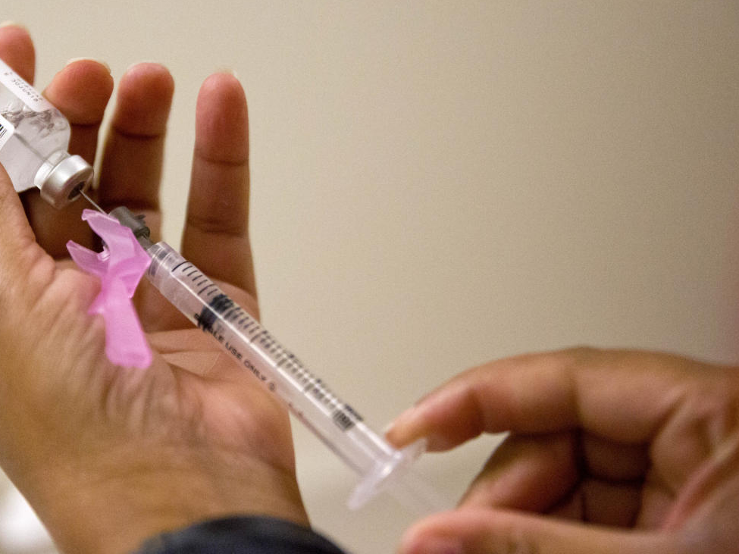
Question: Which lies at a shorter distance from the camera: pixel column 512, row 527 or pixel column 89, row 492? Answer in a sentence.
Answer: Pixel column 512, row 527 is closer.

Question: The vaccine vial at column 14, row 125 is how far from the syringe at column 282, row 376? Tell me briefly.
Answer: Roughly 100 millimetres.

Question: Determine whether the syringe is positioned at a distance of less than 400 millimetres from the camera.
Answer: Yes

Question: Compute the depth of the vaccine vial at column 14, row 125 in camera coordinates. Answer in a sentence.
Answer: The vaccine vial at column 14, row 125 sits about 282 millimetres away.

Question: Depth estimate for pixel column 284, row 364, please. Answer in a sentence.
Answer: The camera is 266 millimetres from pixel column 284, row 364.

Question: How much distance separates the camera from pixel column 20, row 280? Answer in a sentence.
Answer: Pixel column 20, row 280 sits about 265 millimetres away.

